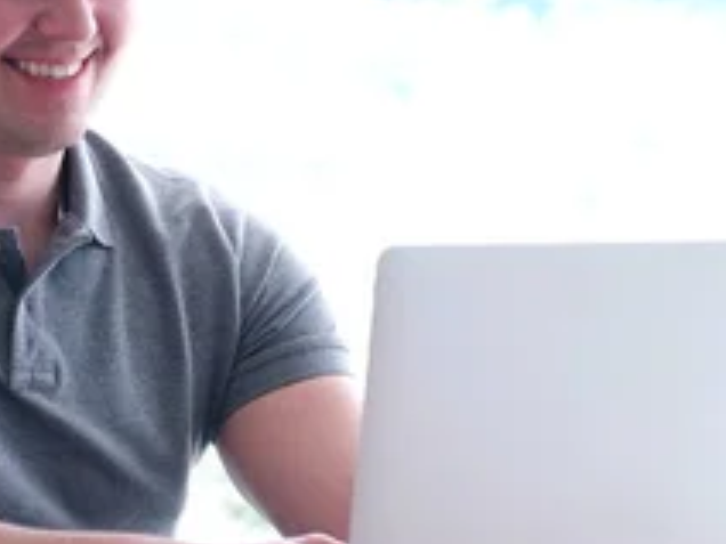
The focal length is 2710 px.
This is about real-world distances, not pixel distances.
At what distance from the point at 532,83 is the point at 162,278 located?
3.27ft

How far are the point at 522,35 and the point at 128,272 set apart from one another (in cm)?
102

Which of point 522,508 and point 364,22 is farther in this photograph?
point 364,22

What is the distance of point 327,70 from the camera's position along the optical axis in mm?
3335

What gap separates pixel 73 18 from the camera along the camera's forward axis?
239 centimetres

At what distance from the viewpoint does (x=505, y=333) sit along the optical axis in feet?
5.19

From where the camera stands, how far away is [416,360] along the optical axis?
1.55 m

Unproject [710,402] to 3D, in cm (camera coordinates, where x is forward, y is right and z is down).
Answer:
(169, 21, 8)

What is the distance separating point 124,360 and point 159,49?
960 millimetres

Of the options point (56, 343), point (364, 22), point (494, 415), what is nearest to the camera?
point (494, 415)

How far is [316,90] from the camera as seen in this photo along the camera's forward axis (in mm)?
3334

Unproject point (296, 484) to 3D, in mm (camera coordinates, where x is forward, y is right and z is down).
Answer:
(2434, -60, 190)

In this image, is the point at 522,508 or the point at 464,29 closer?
the point at 522,508

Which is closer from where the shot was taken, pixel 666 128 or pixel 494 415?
pixel 494 415

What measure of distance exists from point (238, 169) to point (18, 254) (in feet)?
3.23

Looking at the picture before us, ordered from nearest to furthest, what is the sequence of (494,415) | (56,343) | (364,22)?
1. (494,415)
2. (56,343)
3. (364,22)

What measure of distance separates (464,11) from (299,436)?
1.03 meters

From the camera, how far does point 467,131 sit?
132 inches

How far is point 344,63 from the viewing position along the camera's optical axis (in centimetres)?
334

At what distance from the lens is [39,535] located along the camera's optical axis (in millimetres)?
1869

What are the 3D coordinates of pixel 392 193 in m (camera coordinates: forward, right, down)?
(3.36, 0.04, -0.10)

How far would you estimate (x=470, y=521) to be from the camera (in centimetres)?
160

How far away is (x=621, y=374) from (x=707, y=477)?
0.36 feet
